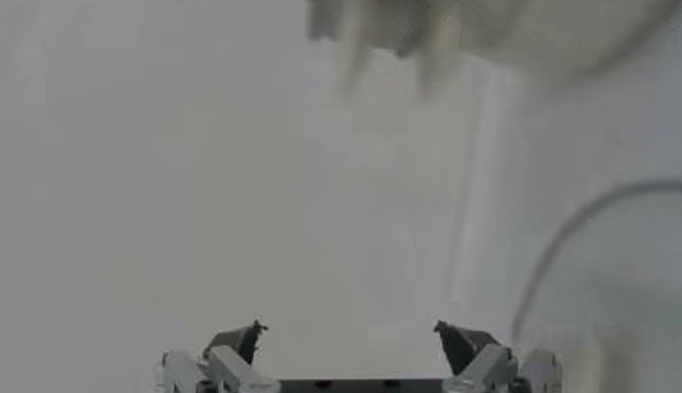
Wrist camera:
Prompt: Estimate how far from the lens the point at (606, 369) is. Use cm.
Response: That's 28.1 centimeters.

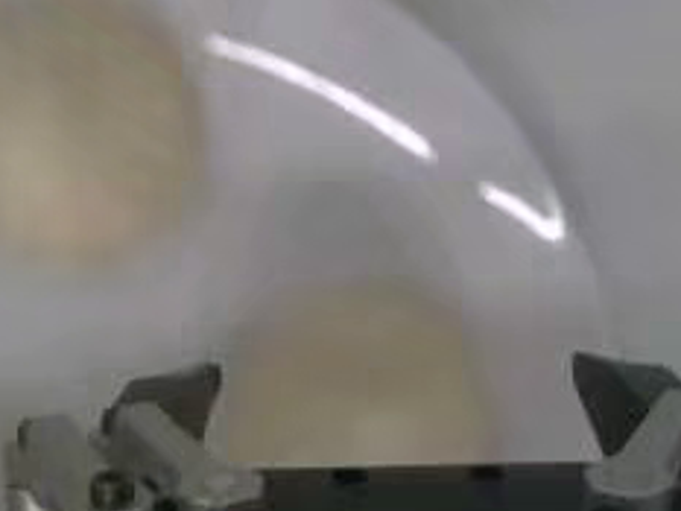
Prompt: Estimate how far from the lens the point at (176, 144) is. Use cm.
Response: That's 30.7 centimeters.

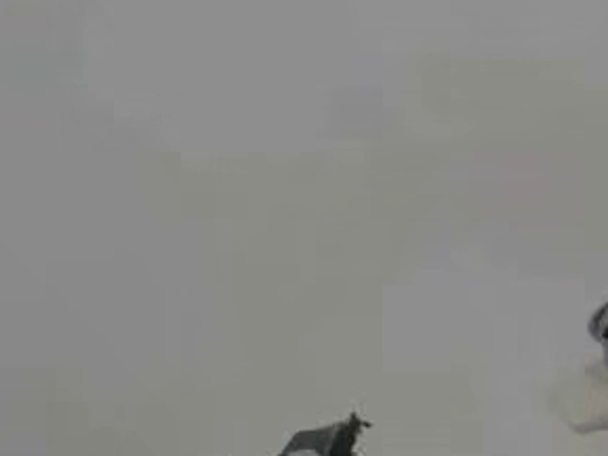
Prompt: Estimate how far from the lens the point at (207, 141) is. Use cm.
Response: That's 67.3 centimeters.

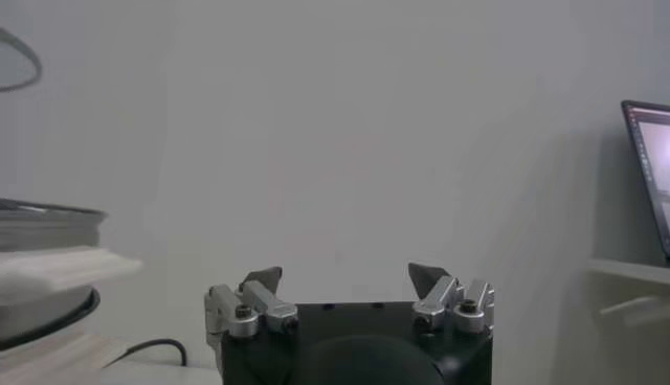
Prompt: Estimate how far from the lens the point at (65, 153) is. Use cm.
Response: That's 49.2 centimeters.

